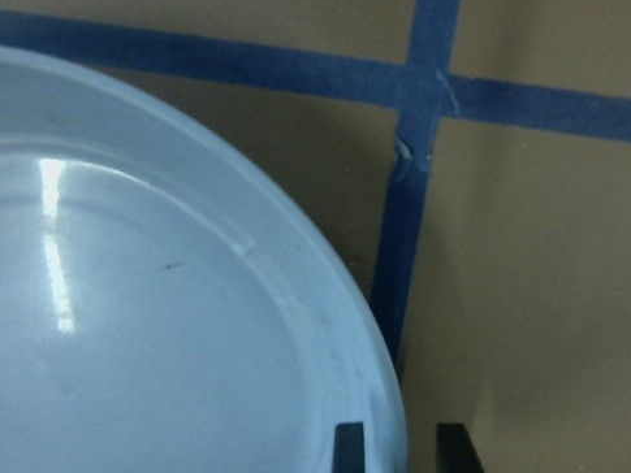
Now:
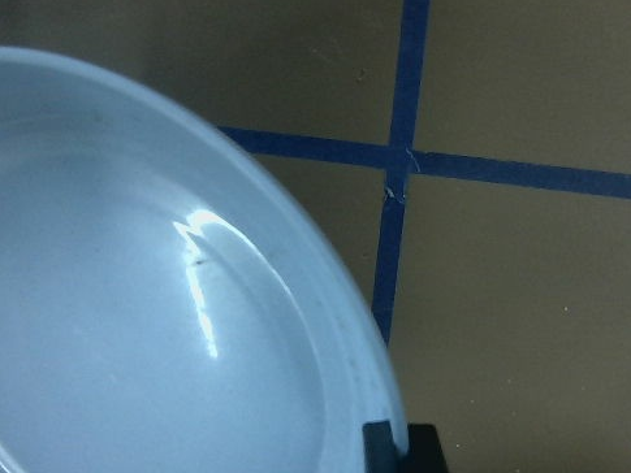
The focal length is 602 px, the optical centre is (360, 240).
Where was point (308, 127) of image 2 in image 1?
[265, 30]
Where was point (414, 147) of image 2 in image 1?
[451, 69]
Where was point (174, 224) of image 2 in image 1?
out of view
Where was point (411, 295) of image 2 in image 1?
[432, 328]
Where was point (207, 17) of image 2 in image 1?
out of view
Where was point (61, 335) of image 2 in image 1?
out of view
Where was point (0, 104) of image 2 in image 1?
out of view
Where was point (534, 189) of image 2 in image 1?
out of view
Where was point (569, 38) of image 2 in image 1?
out of view
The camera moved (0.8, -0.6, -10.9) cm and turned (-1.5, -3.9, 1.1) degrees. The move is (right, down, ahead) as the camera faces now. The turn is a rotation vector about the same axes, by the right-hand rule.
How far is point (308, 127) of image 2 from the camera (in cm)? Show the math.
In image 1: (265, 30)
Lens distortion: small
Corrected for the turn = (265, 30) rotated by (1.5, 3.9, -1.1) degrees = (302, 16)
Parallax in y = 16 - 127 = -111 px
Pixels from centre = 16 - 240 = -224 px
Depth = (focal length * move down - pixels from centre * move ahead) / parallax = (602 * (-0.6) - (-224) * (-10.9)) / (-111) = (-361.2 - 2441.6) / (-111) = -2802.8 / (-111) = 25.3 cm
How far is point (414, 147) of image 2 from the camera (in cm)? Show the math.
In image 1: (451, 69)
Lens distortion: small
Corrected for the turn = (451, 69) rotated by (1.5, 3.9, -1.1) degrees = (491, 47)
Parallax in y = 47 - 147 = -100 px
Pixels from centre = 47 - 240 = -193 px
Depth = (focal length * move down - pixels from centre * move ahead) / parallax = (602 * (-0.6) - (-193) * (-10.9)) / (-100) = (-361.2 - 2103.7) / (-100) = -2464.9 / (-100) = 24.6 cm
